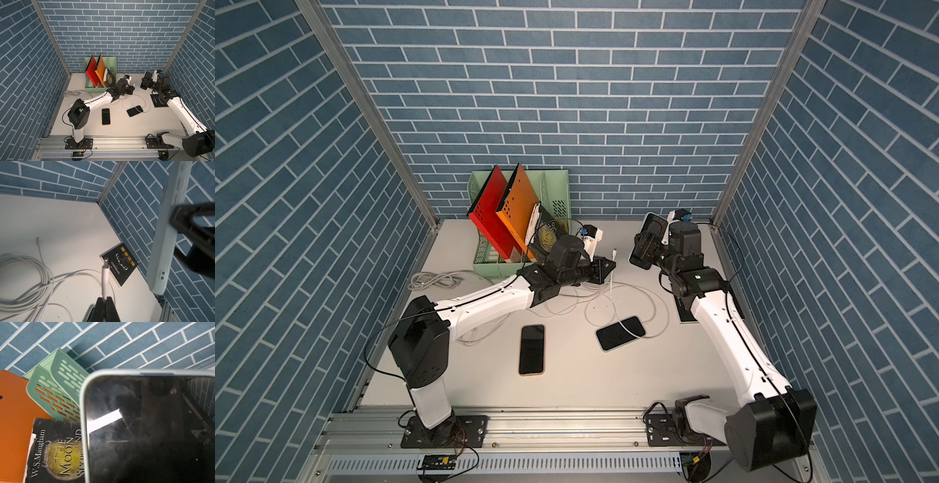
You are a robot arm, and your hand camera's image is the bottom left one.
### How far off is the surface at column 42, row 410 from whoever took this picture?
0.468m

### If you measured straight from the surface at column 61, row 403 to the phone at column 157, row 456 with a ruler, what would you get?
0.420m

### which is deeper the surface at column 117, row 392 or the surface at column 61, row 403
The surface at column 61, row 403

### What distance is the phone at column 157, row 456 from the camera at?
0.077m

